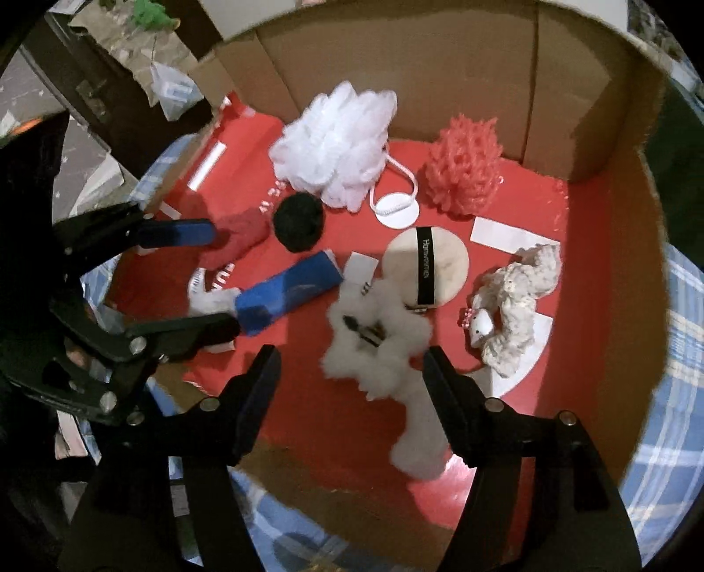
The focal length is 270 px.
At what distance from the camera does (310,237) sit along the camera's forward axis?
18.3 centimetres

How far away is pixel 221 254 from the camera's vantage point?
0.195 metres

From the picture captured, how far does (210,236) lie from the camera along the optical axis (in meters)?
0.163

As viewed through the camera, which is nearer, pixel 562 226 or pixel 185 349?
pixel 185 349

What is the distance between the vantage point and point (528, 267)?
11.8 cm

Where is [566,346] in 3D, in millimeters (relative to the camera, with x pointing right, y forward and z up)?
(126, 117, -38)

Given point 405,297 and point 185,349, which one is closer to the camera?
point 185,349

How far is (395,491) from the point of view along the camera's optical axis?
116 millimetres

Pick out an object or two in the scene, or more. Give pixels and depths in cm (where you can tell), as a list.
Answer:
- fluffy white scrunchie (383,348): 13.7 cm
- cardboard box (594,132)

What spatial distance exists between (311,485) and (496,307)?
0.451 ft

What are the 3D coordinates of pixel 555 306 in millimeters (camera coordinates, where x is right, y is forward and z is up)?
(127, 132, -16)

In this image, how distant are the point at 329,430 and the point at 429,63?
0.246m

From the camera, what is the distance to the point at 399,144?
216mm

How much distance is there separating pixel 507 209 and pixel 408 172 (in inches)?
3.06

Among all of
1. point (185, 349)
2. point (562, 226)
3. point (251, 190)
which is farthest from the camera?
point (251, 190)

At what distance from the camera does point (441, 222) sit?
178mm

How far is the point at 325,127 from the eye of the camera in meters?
0.158

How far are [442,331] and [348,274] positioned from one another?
0.230 ft
